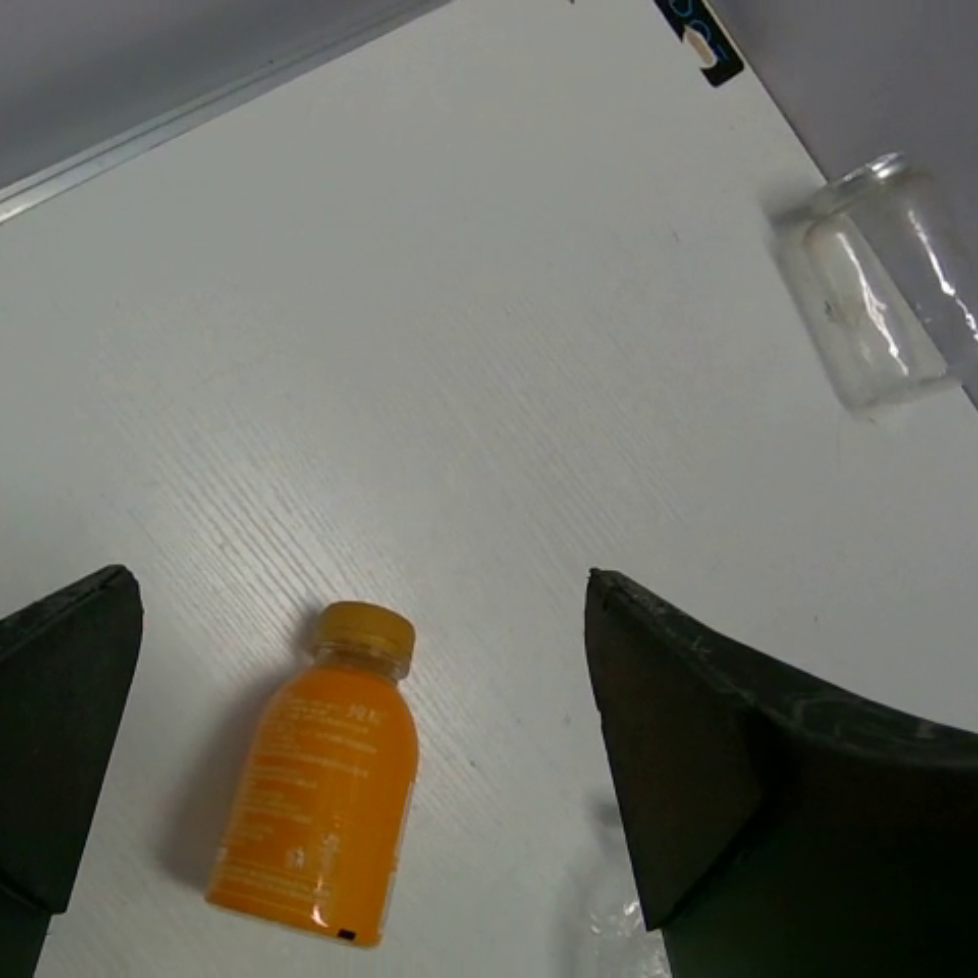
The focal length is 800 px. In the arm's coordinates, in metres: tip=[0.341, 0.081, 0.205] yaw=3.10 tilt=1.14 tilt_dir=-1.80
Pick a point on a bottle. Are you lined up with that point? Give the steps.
Bottle: at (318, 809)
Spot straight below the gripper: (198, 633)
Offset right in the picture ≈ 0.033 m
Offset up in the picture ≈ -0.060 m
Picture right, in the arm's axes = (cos(yaw), sin(yaw)) = (cos(3.10), sin(3.10)) = (-0.999, 0.042)
Picture up, in the arm's axes = (-sin(yaw), cos(yaw)) = (-0.042, -0.999)
Move = offset right × picture right + offset up × picture up = 0.033 × (-0.999, 0.042) + (-0.060) × (-0.042, -0.999) = (-0.030, 0.061) m
New position = tip + move = (0.341, 0.081) + (-0.030, 0.061) = (0.311, 0.142) m
Length of the move = √((-0.030)² + 0.061²) = 0.068 m
Lined up (within 0.02 m)? 0.068 ≥ 0.02, so no
